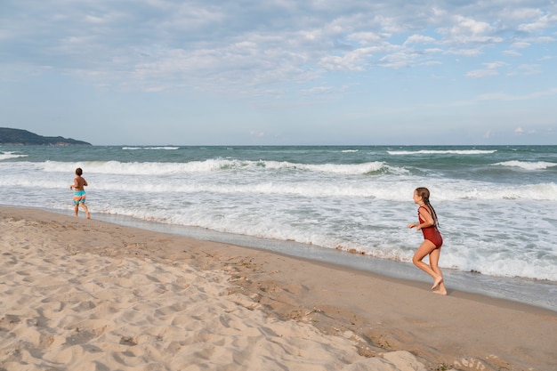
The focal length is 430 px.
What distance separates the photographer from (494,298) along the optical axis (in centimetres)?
557

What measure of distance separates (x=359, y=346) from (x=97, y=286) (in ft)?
10.1

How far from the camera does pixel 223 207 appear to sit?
12.4 meters

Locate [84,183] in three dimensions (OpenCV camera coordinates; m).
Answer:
(-5.49, -0.05, 12.14)

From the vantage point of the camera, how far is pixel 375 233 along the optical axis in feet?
29.7

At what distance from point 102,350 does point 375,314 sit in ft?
8.91

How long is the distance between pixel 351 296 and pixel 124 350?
277cm

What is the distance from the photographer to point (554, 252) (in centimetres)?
756

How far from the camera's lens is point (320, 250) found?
27.0 feet

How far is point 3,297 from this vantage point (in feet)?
14.6

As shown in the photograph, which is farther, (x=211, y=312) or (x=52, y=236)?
(x=52, y=236)

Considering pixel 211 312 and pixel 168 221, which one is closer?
pixel 211 312

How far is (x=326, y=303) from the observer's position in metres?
4.87

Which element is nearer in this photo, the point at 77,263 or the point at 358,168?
the point at 77,263

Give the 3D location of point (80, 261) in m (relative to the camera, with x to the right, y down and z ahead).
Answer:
(-2.85, 1.09, 6.17)

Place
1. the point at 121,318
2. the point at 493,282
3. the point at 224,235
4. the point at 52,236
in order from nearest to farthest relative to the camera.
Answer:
the point at 121,318 < the point at 493,282 < the point at 52,236 < the point at 224,235

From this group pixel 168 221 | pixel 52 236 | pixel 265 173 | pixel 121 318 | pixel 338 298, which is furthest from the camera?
pixel 265 173

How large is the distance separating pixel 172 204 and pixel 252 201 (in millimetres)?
2500

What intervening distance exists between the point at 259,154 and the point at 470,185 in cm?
2769

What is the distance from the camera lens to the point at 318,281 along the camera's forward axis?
18.9 ft

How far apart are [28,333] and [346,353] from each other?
8.76ft

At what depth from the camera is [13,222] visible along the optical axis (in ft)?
30.7

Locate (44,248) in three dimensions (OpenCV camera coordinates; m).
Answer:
(-3.75, 1.01, 6.85)
